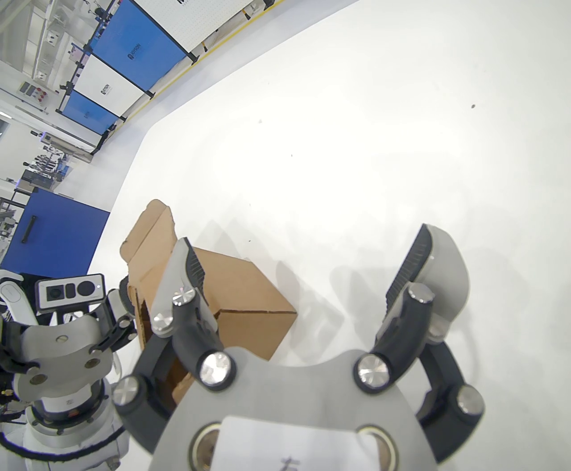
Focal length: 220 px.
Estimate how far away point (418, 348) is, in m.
0.067
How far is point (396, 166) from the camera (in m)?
0.182
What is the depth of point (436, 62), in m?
0.195
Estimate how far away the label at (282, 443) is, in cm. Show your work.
Real size ~ 3.5 cm
Endpoints: (215, 443), (378, 443)
Size in pixels = 378 - 215 = 163 px
Depth = focal length * real size / size in pixels = 220 * 3.5 / 163 = 4.7 cm
